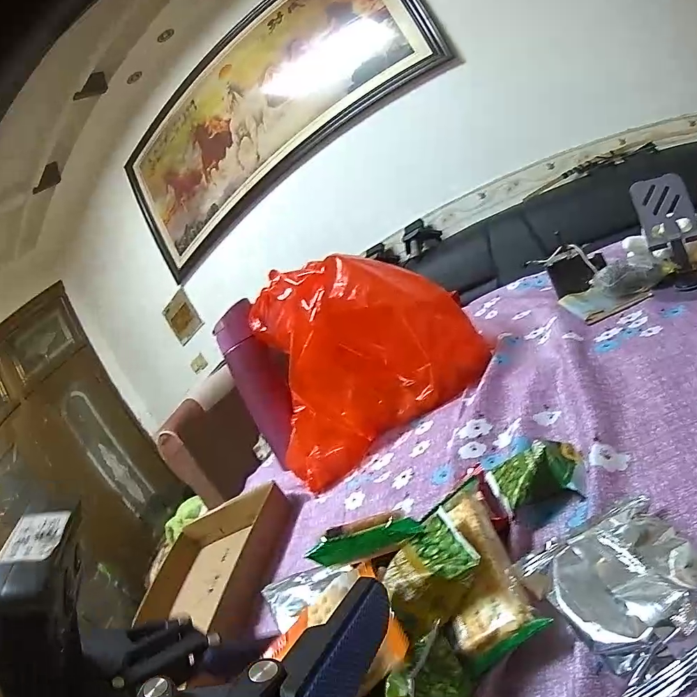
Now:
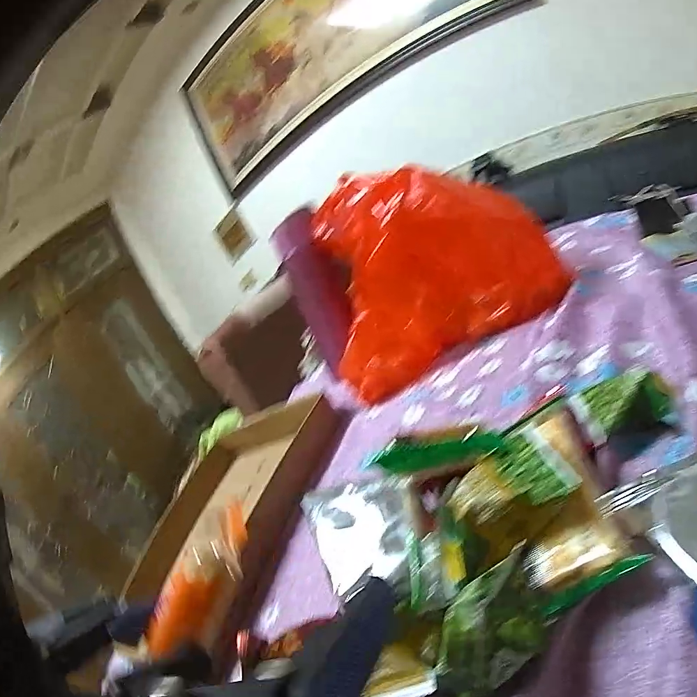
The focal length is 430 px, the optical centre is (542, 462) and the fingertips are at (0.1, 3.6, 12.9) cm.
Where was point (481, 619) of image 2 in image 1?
[415, 684]
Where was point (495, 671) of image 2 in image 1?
out of view
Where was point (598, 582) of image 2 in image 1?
[509, 644]
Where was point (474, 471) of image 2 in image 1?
[398, 554]
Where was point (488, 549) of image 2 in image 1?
[416, 623]
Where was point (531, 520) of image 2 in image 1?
[447, 595]
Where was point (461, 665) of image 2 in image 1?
out of view
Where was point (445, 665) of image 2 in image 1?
out of view
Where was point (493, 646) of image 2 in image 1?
out of view
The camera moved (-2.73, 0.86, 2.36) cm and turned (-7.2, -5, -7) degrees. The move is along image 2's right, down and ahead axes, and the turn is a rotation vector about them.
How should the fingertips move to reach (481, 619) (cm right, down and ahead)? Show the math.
In image 1: (415, 684)
Lens distortion: too large to triangulate
Depth ≈ 14.1 cm
Right of the camera ≈ -2.1 cm
Down from the camera ≈ 5.4 cm
Offset = (right, down, depth) - fingertips = (-2.1, 5.4, 14.1) - (0.1, 3.6, 12.9) = (-2.2, 1.8, 1.2) cm
Would closing now pinch that exact spot? no
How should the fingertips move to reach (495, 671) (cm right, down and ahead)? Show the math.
In image 1: out of view, so can't triangulate
Depth ≈ 13.8 cm
Right of the camera ≈ -1.7 cm
Down from the camera ≈ 7.4 cm
Offset = (right, down, depth) - fingertips = (-1.7, 7.4, 13.8) - (0.1, 3.6, 12.9) = (-1.8, 3.8, 0.9) cm
Would closing now pinch that exact spot? no
